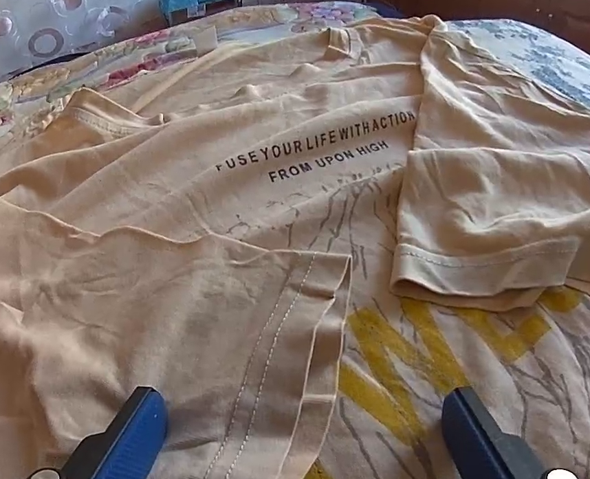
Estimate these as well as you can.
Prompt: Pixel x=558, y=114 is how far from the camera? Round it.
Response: ~22 cm

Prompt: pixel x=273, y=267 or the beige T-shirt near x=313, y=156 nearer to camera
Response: Pixel x=273, y=267

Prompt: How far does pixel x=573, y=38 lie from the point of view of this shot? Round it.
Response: ~106 cm

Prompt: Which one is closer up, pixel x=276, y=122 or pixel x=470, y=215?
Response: Pixel x=470, y=215

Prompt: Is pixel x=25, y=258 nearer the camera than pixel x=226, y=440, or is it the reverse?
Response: Pixel x=226, y=440

